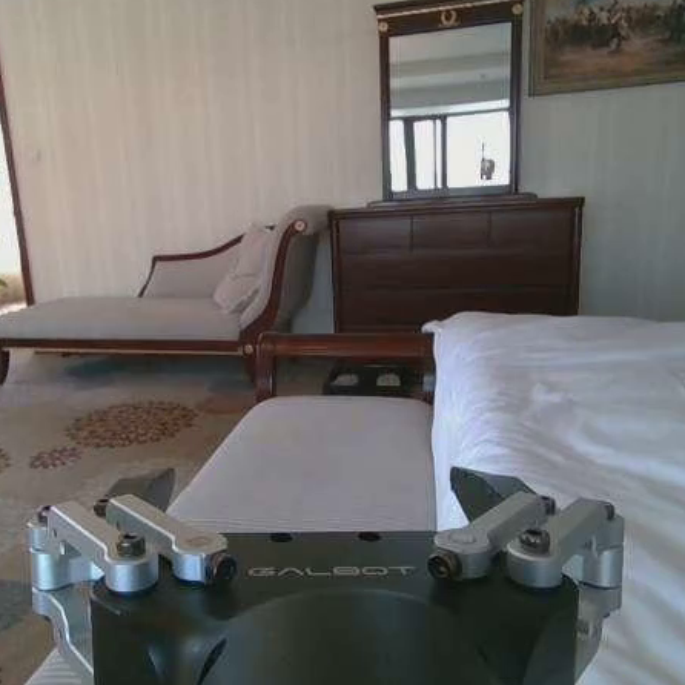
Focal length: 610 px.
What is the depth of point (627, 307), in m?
3.230
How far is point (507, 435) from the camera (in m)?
0.844
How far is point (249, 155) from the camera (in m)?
3.542
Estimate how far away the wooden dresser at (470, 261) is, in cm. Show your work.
Real size ≈ 115.9 cm
Edge pixels: (333, 270), (580, 255)
Size in the image = sqrt((580 - 333)^2 + (270 - 255)^2) = 247 px
Distance = focal length * real size / size in the image = 610 * 115.9 / 247 = 286.2 cm
